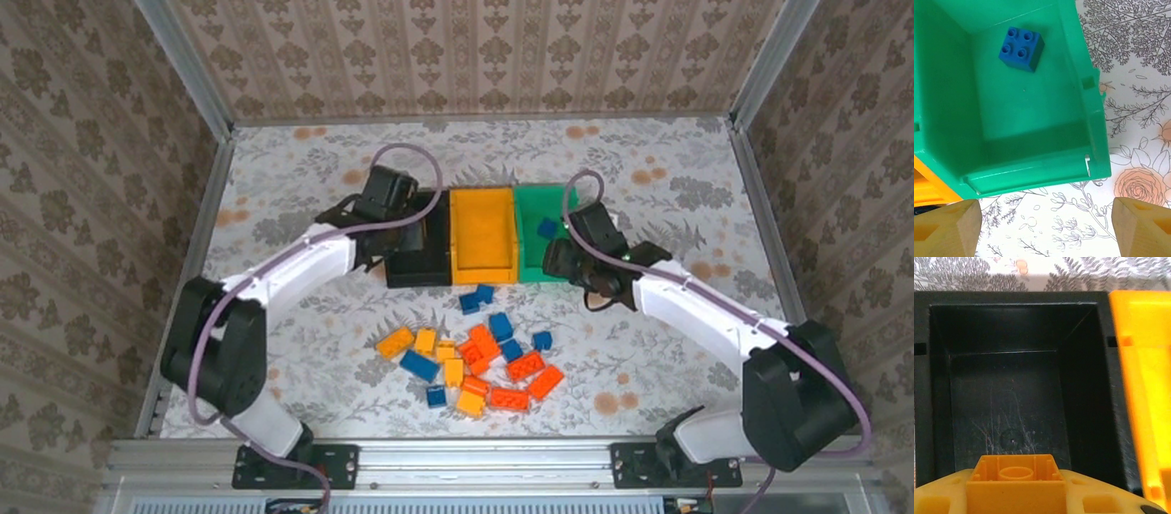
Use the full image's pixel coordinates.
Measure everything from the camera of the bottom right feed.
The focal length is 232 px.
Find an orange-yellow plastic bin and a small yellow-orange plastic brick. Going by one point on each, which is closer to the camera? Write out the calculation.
Orange-yellow plastic bin: at (1134, 372), depth ≈ 13.7 cm
Small yellow-orange plastic brick: at (1016, 494), depth ≈ 6.3 cm
Compare the depths: 6.3 < 13.7
Closer to the camera: small yellow-orange plastic brick
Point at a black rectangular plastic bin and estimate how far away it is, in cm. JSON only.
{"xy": [925, 402], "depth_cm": 11.8}
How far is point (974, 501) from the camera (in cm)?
6.6
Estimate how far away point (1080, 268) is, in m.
0.24
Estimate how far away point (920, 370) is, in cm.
12.0
